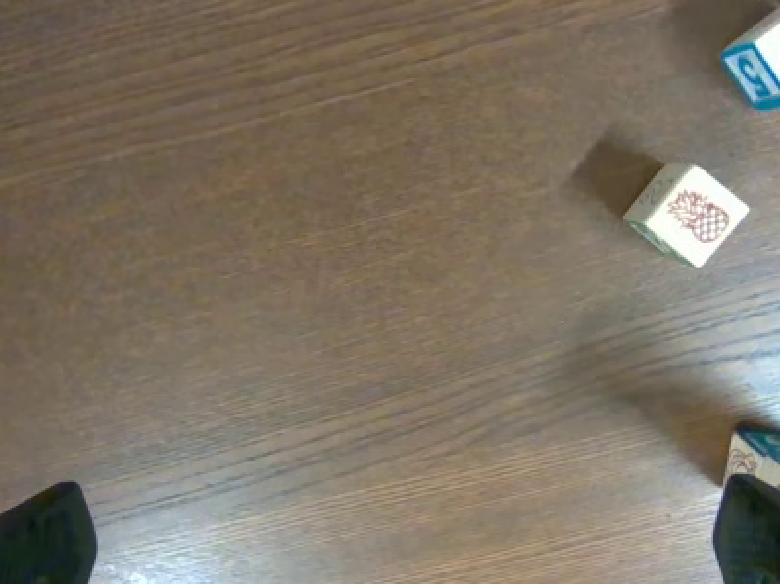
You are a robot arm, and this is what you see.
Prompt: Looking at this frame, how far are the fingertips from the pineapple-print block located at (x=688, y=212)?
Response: Looks like 7.9 inches.

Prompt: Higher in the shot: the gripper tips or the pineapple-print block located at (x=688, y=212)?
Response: The pineapple-print block located at (x=688, y=212) is higher in the shot.

